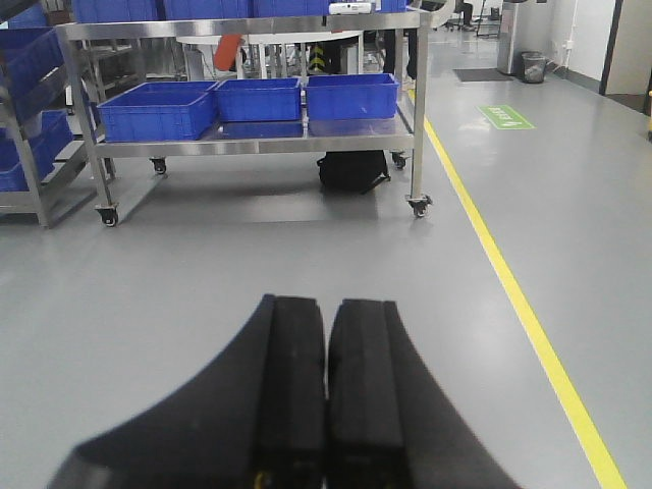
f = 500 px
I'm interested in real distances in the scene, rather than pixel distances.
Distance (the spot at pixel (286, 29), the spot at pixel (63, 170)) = 4 feet
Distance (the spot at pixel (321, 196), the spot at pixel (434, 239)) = 2 feet
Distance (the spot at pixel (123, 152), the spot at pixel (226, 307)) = 3 feet
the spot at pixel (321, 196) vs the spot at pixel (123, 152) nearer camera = the spot at pixel (123, 152)
